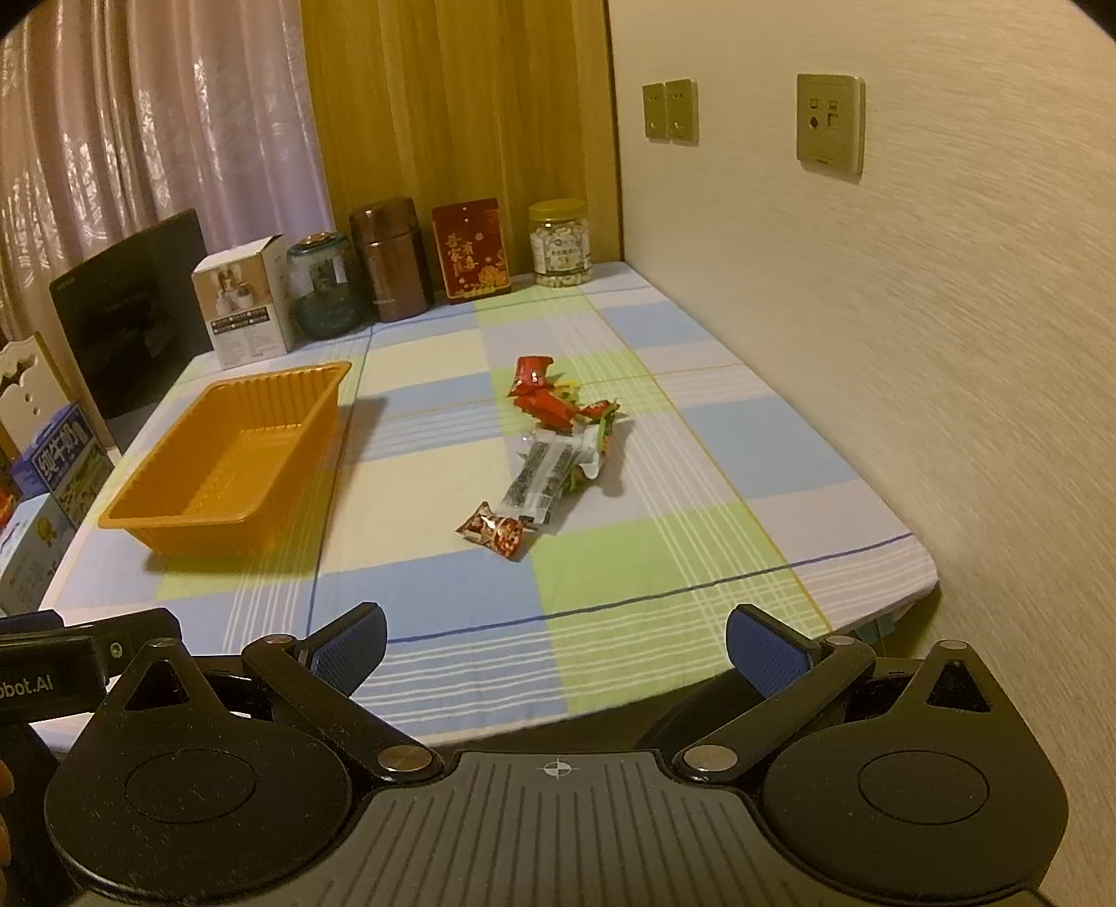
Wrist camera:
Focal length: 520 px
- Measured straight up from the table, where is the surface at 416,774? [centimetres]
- 22.1 cm
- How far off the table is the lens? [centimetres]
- 28.1 cm
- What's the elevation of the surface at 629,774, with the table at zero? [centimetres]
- 21.8 cm
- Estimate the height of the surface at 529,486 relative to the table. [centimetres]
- 2.3 cm
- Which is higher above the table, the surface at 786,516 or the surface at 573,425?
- The surface at 573,425
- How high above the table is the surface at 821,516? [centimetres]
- 0.0 cm
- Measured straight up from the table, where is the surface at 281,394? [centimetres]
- 4.0 cm
